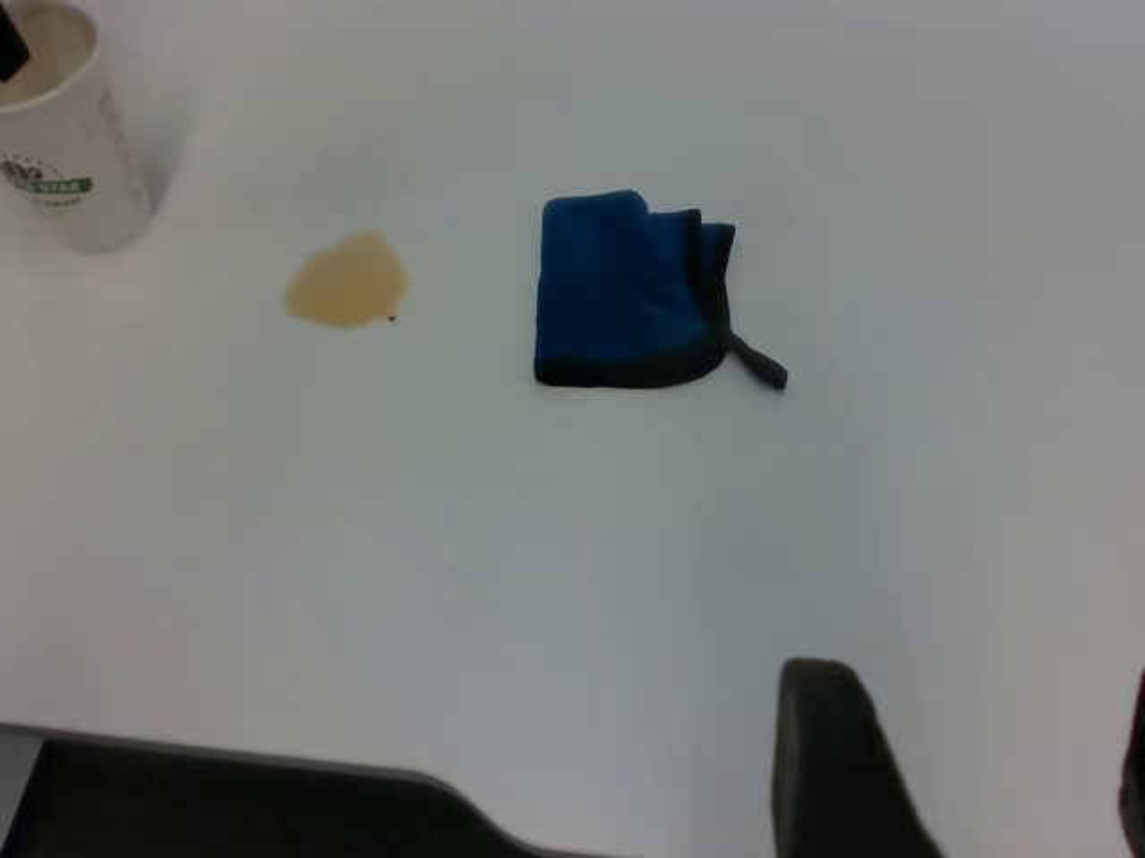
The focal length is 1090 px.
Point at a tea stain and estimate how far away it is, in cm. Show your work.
Pixel: (349, 281)
Edges: (291, 315), (403, 263)
Span in pixels = sqrt((403 - 291)**2 + (315 - 263)**2) = 123 px
Real span ~ 6.9 cm
Depth = focal length * real span / span in pixels = 1090 * 6.9 / 123 = 61.1 cm
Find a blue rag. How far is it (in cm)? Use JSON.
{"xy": [627, 292], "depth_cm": 59.0}
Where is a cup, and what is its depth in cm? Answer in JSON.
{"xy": [70, 159], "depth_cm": 56.5}
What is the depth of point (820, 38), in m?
0.716
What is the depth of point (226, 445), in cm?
55.7
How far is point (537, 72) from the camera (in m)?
0.705
